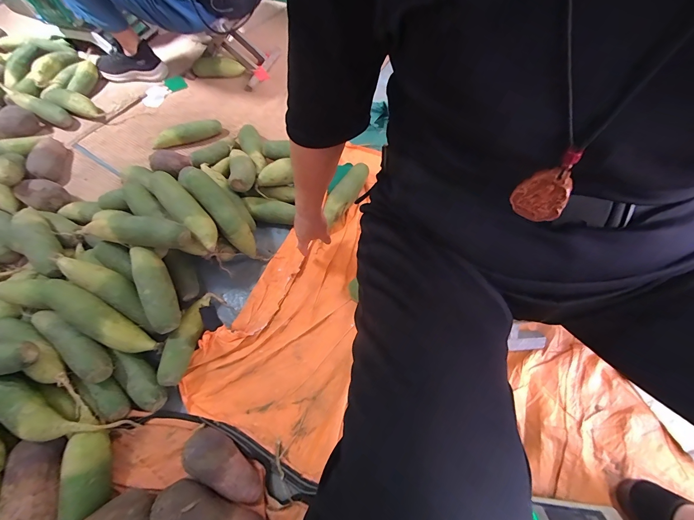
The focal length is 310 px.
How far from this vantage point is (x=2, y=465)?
48.2cm

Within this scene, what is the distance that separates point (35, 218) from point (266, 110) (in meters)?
0.641

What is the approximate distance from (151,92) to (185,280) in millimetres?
782

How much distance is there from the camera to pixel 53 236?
25.49 inches

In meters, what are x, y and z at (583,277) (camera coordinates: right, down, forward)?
(0.200, 0.015, 0.261)

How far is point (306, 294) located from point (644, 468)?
0.661 m

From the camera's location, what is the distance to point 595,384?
0.587 metres

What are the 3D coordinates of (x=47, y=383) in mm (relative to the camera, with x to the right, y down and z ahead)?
(-520, 215, 537)

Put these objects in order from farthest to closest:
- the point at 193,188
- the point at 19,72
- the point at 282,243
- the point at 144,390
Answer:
the point at 19,72 → the point at 282,243 → the point at 193,188 → the point at 144,390

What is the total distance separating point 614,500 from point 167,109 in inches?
56.73

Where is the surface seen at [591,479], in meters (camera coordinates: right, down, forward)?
(0.398, 0.356, 0.503)

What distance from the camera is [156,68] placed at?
106.5 centimetres

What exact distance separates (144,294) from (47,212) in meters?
0.452

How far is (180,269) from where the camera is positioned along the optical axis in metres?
0.675

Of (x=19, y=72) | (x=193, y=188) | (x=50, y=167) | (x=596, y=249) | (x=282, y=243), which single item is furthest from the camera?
(x=19, y=72)

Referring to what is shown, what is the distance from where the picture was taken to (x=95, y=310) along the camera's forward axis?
21.82 inches

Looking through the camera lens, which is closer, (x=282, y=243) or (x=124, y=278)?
(x=124, y=278)

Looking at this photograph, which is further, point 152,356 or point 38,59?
point 38,59

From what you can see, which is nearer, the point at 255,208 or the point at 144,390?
the point at 144,390

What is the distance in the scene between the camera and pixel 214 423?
555 mm

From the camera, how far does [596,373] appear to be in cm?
59.3

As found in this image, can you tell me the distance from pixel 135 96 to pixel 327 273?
3.074ft

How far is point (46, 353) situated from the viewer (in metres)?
0.530
